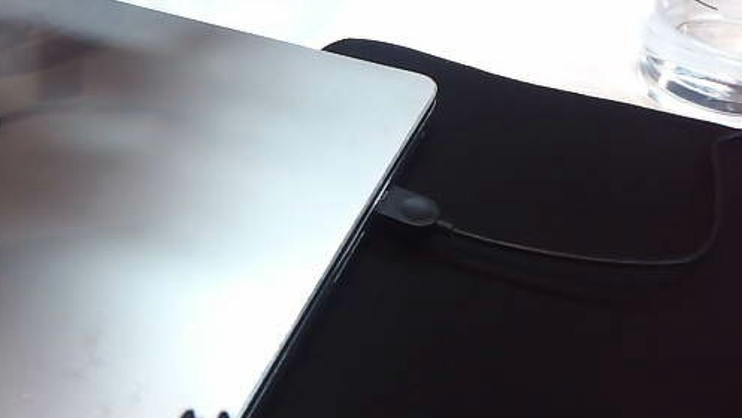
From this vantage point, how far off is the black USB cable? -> The depth is 23.2cm.
